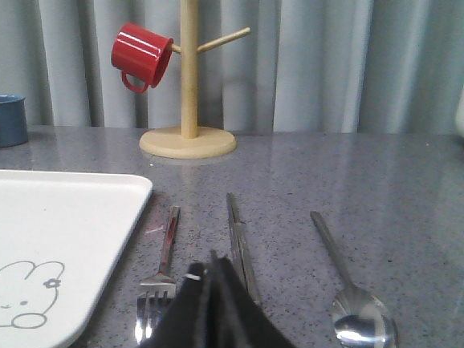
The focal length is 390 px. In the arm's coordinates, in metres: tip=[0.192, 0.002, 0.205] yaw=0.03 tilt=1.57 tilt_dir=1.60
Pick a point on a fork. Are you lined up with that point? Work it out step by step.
Fork: pixel (157, 288)
Spot straight below the gripper: below the picture
Error right in the picture ≈ -0.041 m
Error up in the picture ≈ 0.129 m
Picture right, in the arm's axes = (cos(yaw), sin(yaw)) = (cos(0.03), sin(0.03)) = (1.000, 0.030)
Picture up, in the arm's axes = (-sin(yaw), cos(yaw)) = (-0.030, 1.000)
Move = error right * picture right + error up * picture up = -0.041 * (1.000, 0.030) + 0.129 * (-0.030, 1.000) = (-0.045, 0.128) m
Target = tip + move = (0.192, 0.002) + (-0.045, 0.128) = (0.147, 0.130) m
Distance to move = sqrt((-0.045)^2 + 0.128^2) = 0.136 m
Lined up (within 0.02 m)? 0.136 >= 0.02, so no
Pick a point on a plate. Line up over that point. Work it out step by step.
Plate: pixel (40, 236)
Spot straight below the gripper: below the picture
Error right in the picture ≈ -0.150 m
Error up in the picture ≈ 0.204 m
Picture right, in the arm's axes = (cos(yaw), sin(yaw)) = (cos(0.03), sin(0.03)) = (1.000, 0.030)
Picture up, in the arm's axes = (-sin(yaw), cos(yaw)) = (-0.030, 1.000)
Move = error right * picture right + error up * picture up = -0.150 * (1.000, 0.030) + 0.204 * (-0.030, 1.000) = (-0.156, 0.199) m
Target = tip + move = (0.192, 0.002) + (-0.156, 0.199) = (0.036, 0.201) m
Distance to move = sqrt((-0.156)^2 + 0.199^2) = 0.253 m
Already lined up (within 0.02 m)? 0.253 >= 0.02, so no
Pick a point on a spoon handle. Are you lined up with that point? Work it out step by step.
Spoon handle: pixel (334, 252)
Spot straight below the gripper: below the picture
Error right in the picture ≈ 0.094 m
Error up in the picture ≈ 0.181 m
Picture right, in the arm's axes = (cos(yaw), sin(yaw)) = (cos(0.03), sin(0.03)) = (1.000, 0.030)
Picture up, in the arm's axes = (-sin(yaw), cos(yaw)) = (-0.030, 1.000)
Move = error right * picture right + error up * picture up = 0.094 * (1.000, 0.030) + 0.181 * (-0.030, 1.000) = (0.089, 0.184) m
Target = tip + move = (0.192, 0.002) + (0.089, 0.184) = (0.281, 0.186) m
Distance to move = sqrt(0.089^2 + 0.184^2) = 0.204 m
Lined up (within 0.02 m)? 0.204 >= 0.02, so no
